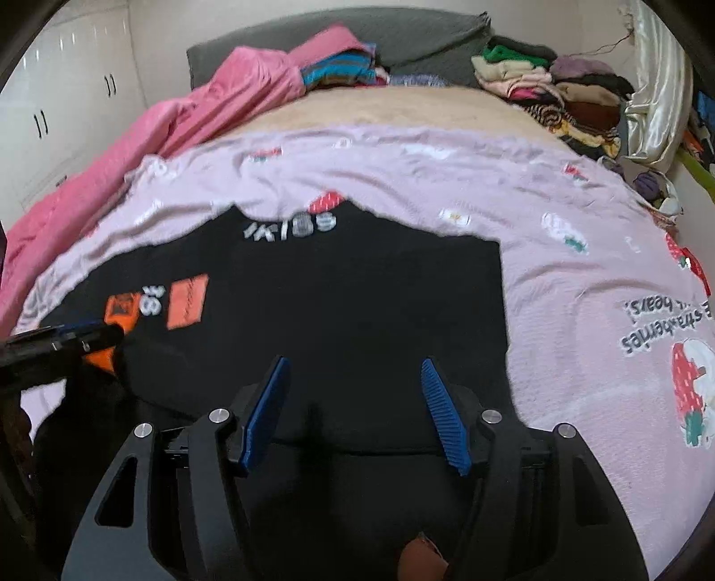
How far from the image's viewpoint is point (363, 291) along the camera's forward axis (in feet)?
0.642

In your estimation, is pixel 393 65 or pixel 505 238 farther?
pixel 393 65

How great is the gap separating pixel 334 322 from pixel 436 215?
0.543ft

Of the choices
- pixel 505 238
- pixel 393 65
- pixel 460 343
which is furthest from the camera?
pixel 393 65

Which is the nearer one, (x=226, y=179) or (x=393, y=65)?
(x=226, y=179)

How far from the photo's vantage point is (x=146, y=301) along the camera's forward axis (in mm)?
199

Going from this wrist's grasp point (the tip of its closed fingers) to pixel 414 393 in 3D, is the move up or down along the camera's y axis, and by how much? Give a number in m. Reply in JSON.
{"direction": "down", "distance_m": 0.021}

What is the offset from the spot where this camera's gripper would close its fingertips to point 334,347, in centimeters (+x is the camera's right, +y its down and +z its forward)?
(-1.4, -0.3, 4.1)

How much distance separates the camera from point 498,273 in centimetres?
19.0

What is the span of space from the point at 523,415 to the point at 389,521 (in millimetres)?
101

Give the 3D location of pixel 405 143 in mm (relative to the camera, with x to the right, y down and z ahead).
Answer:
(86, -260, 421)

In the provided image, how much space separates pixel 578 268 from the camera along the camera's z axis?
0.677ft

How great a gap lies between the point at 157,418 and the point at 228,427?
131 mm

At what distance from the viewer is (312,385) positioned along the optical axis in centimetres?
15.5

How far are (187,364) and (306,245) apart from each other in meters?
0.140

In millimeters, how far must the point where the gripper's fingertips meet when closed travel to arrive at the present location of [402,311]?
65

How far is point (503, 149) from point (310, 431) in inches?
21.06

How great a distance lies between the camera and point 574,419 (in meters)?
0.122

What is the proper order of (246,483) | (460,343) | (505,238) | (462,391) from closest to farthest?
(462,391) < (246,483) < (460,343) < (505,238)

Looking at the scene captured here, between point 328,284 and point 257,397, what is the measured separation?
0.126 meters

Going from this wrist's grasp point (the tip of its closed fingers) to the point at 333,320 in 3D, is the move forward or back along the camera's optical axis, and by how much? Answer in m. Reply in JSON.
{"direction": "forward", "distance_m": 0.053}

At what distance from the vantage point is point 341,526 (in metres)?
0.102

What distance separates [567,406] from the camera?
0.130 metres

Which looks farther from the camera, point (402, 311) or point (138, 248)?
point (138, 248)

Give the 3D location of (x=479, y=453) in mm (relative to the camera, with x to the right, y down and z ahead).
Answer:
(34, 44, 60)

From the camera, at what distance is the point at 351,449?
0.428ft

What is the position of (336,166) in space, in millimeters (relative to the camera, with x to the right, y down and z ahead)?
(-28, -182, 364)
